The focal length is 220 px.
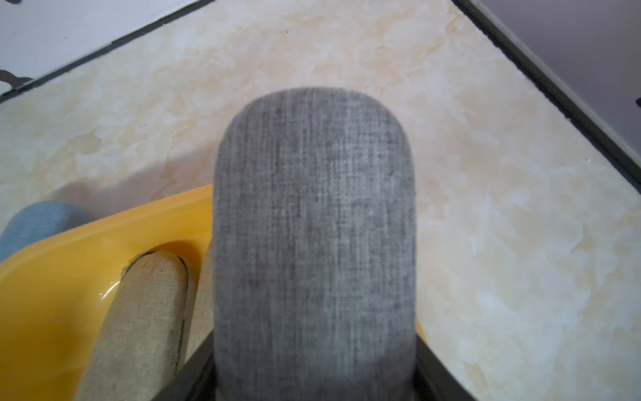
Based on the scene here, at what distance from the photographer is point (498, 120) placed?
0.734ft

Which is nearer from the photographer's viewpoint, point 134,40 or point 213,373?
point 213,373

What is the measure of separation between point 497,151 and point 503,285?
11.5 cm

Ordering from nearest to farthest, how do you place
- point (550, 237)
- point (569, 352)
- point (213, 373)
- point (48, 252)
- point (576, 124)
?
1. point (213, 373)
2. point (48, 252)
3. point (569, 352)
4. point (550, 237)
5. point (576, 124)

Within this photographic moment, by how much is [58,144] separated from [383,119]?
1.150 feet

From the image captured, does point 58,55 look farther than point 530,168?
Yes

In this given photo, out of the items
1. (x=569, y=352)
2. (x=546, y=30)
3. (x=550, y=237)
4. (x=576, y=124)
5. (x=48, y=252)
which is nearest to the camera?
(x=48, y=252)

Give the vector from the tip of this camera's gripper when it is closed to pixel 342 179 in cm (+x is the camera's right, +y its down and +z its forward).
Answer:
(0.7, -5.4, -3.7)

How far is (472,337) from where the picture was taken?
0.572 ft

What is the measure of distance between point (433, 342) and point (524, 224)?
125mm

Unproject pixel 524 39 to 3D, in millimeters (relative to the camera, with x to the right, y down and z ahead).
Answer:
(274, -188, 290)

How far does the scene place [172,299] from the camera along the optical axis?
0.546 ft

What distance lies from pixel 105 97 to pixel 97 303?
21.3 centimetres

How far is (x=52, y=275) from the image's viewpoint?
0.146 m

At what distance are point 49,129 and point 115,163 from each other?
0.100 meters

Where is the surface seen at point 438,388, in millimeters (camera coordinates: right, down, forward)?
(36, 52, 64)

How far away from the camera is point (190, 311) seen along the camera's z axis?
0.583 feet

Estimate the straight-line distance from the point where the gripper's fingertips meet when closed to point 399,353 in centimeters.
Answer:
4.3

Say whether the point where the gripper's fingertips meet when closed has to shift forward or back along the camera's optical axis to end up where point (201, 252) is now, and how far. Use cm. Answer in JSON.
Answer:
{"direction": "forward", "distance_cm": 9.7}

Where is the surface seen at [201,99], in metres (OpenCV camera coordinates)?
(-0.124, -0.099, 0.250)

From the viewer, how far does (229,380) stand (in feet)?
0.196

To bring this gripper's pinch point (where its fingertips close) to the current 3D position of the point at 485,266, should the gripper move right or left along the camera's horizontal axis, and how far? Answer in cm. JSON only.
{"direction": "right", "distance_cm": 14.3}

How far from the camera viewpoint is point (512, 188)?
205 millimetres

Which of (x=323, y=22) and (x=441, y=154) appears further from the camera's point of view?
(x=323, y=22)

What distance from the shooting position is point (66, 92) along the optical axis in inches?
10.44

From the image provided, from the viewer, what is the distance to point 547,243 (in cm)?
19.0

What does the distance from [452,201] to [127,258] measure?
0.276 metres
